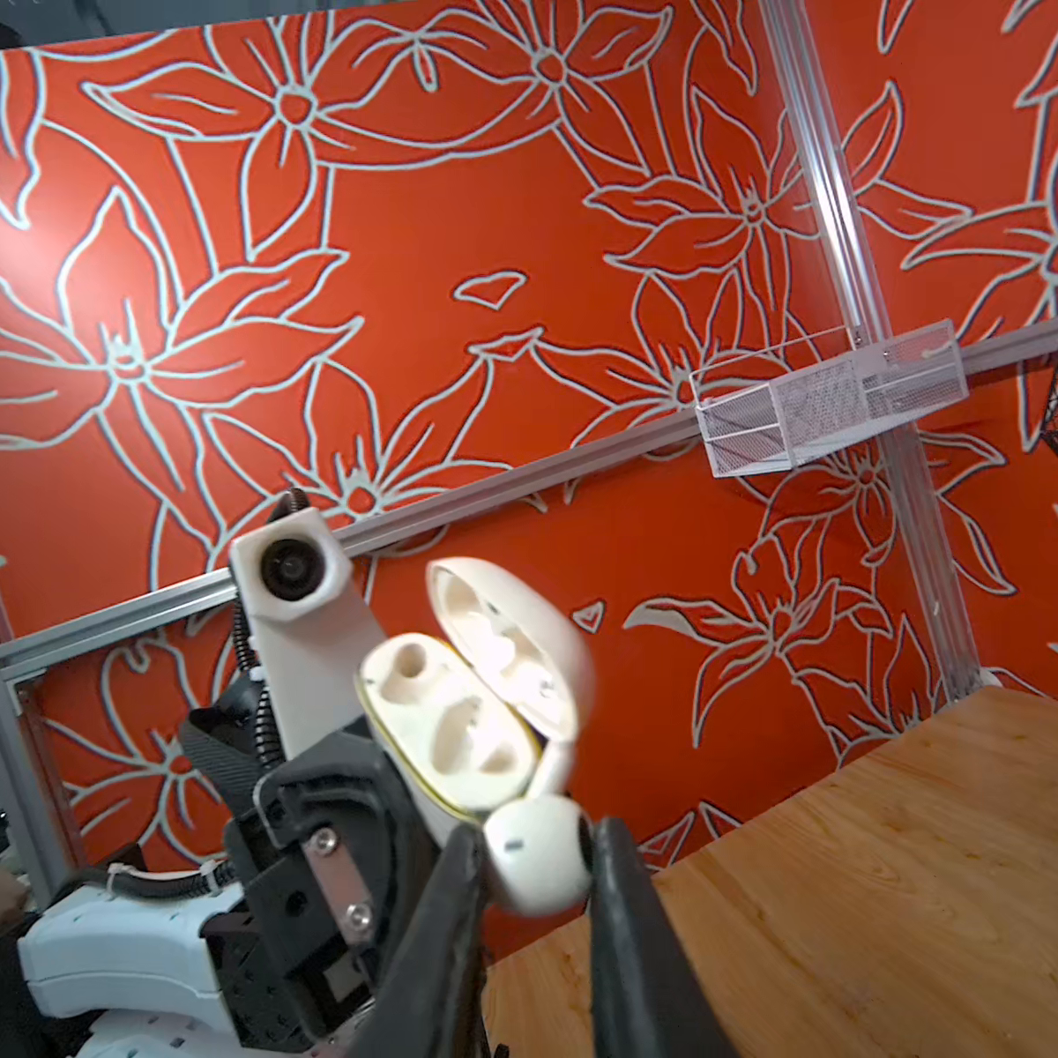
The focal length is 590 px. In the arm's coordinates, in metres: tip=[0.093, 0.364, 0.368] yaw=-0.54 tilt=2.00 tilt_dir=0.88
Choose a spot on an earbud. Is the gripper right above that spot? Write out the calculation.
Earbud: at (538, 835)
Going straight down, the gripper lands at: (532, 850)
Offset right in the picture ≈ 0.002 m
Offset up in the picture ≈ -0.006 m (as if seen from straight overhead; perspective puts the point's pixel above the landing spot)
Picture right, in the arm's axes = (cos(yaw), sin(yaw)) = (cos(-0.54), sin(-0.54)) = (0.858, -0.514)
Picture up, in the arm's axes = (-sin(yaw), cos(yaw)) = (0.514, 0.858)
Move = offset right · picture right + offset up · picture up = 0.002 · (0.858, -0.514) + (-0.006) · (0.514, 0.858) = (-0.001, -0.006) m
New position = tip + move = (0.093, 0.364) + (-0.001, -0.006) = (0.092, 0.358) m
Distance to move = √((-0.001)² + (-0.006)²) = 0.006 m
Lined up (within 0.02 m)? 0.006 < 0.02, so yes
